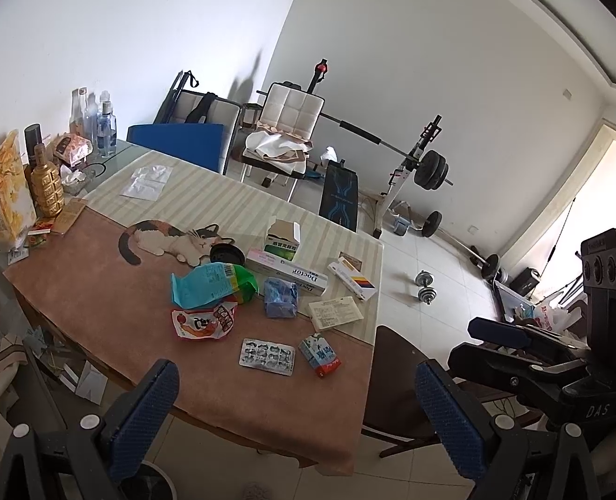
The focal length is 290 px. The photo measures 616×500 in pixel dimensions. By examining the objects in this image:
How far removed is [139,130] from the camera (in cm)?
107.8

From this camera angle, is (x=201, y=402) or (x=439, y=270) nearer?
(x=201, y=402)

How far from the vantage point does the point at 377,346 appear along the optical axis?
1.016 m

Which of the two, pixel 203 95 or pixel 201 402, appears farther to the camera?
pixel 203 95

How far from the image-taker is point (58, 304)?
1.404 ft

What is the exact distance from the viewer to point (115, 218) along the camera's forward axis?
25.41 inches

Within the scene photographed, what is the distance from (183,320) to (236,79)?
204.3 centimetres

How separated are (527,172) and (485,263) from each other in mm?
1219

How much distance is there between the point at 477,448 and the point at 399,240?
2729 mm

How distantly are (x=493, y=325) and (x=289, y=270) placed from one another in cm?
53.0

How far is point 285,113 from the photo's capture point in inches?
78.04

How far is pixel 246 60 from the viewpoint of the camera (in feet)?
6.012

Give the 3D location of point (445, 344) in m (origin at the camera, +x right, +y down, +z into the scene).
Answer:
(1.056, 0.699, 1.897)

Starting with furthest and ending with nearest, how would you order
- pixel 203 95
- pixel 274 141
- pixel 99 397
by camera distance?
pixel 274 141
pixel 203 95
pixel 99 397

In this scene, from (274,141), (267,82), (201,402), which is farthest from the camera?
(267,82)

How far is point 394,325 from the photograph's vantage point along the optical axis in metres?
1.853

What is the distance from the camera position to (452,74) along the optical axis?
1.936 metres

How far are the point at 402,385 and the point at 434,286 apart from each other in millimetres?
1630

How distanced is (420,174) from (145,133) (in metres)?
2.106

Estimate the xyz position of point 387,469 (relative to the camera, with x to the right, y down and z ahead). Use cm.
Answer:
(40.0, 104.5, 102.6)

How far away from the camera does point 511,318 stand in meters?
2.388

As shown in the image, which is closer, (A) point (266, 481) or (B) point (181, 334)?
(B) point (181, 334)

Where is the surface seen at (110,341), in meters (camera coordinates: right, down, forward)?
(-0.387, 0.171, 0.436)
